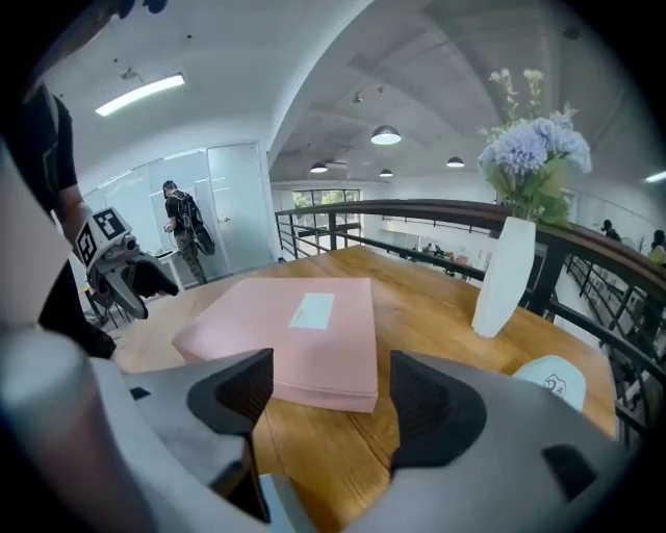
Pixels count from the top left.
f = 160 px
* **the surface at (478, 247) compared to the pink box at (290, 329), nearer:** the pink box at (290, 329)
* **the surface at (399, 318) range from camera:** 1.0 ft
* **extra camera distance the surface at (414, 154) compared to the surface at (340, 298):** 15.1 ft
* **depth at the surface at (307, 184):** 17.5 ft
